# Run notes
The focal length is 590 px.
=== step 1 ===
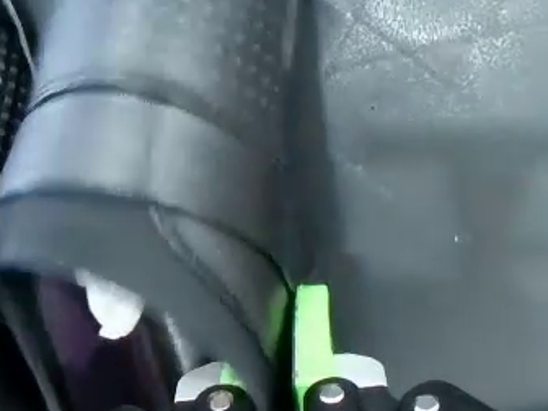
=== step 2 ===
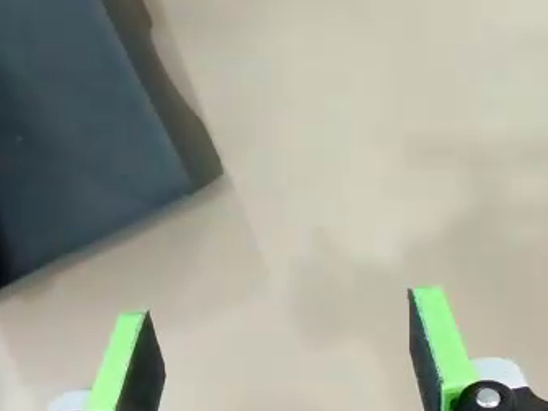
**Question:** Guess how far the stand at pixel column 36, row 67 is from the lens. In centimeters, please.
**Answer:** 32.2 centimeters

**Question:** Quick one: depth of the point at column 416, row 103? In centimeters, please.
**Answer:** 34.7 centimeters

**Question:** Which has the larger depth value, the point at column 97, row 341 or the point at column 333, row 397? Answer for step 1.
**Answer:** the point at column 97, row 341

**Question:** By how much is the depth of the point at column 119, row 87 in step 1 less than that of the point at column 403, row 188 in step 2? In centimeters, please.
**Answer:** 21.0 centimeters

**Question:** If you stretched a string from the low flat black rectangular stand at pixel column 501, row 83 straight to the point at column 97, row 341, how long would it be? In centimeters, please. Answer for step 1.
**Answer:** 14.6 centimeters

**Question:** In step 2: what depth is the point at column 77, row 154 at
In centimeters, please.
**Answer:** 32.8 centimeters

